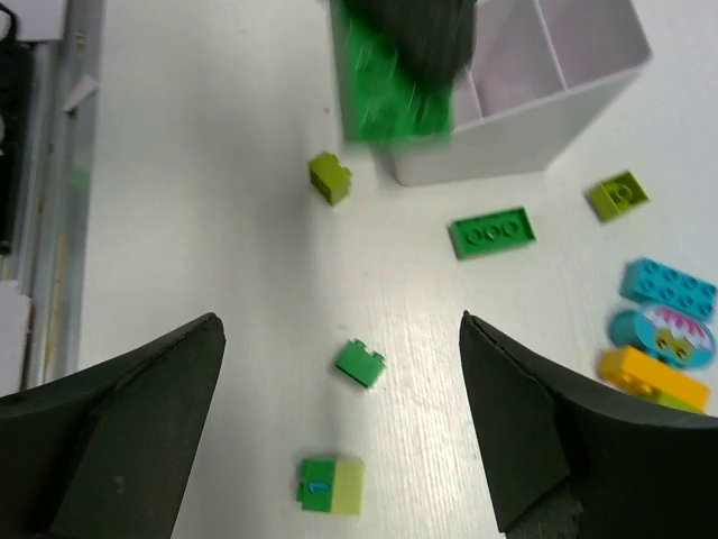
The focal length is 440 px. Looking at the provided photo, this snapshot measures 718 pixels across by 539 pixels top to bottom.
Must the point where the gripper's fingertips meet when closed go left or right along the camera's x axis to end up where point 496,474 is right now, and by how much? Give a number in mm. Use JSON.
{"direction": "right", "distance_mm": 41}

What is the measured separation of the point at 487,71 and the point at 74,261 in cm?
38.8

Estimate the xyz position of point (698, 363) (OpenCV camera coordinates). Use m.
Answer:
(0.249, 0.064, 0.319)

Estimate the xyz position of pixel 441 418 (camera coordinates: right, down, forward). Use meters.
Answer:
(0.062, 0.107, 0.331)

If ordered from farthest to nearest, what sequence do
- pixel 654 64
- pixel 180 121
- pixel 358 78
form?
pixel 654 64, pixel 180 121, pixel 358 78

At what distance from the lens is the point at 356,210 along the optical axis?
0.38m

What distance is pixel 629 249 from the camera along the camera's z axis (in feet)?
1.23

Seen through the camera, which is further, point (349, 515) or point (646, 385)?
point (646, 385)

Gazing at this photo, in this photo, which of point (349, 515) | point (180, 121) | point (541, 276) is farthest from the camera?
point (180, 121)

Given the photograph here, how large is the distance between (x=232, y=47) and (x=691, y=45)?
46.0 centimetres

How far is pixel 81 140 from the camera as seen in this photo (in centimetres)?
40.2

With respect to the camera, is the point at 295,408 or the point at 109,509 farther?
the point at 295,408

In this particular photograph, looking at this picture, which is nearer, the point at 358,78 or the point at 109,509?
the point at 109,509

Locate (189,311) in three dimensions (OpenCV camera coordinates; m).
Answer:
(-0.135, 0.028, 0.347)

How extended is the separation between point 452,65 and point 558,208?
301 mm

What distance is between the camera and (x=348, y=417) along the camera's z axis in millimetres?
329

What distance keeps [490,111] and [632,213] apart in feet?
0.51

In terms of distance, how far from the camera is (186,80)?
1.341 ft

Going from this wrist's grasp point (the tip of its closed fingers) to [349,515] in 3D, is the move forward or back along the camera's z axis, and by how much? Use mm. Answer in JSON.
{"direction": "forward", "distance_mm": 133}

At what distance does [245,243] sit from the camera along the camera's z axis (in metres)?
0.36

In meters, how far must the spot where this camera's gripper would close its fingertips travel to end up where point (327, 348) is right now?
0.20

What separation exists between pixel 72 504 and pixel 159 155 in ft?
1.21

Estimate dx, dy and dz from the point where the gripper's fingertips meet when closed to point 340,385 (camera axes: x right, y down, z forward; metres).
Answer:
(-0.008, 0.067, 0.186)

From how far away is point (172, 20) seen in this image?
1.404ft

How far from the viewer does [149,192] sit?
375 millimetres

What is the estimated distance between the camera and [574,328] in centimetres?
35.5

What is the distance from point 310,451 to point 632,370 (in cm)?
24.2
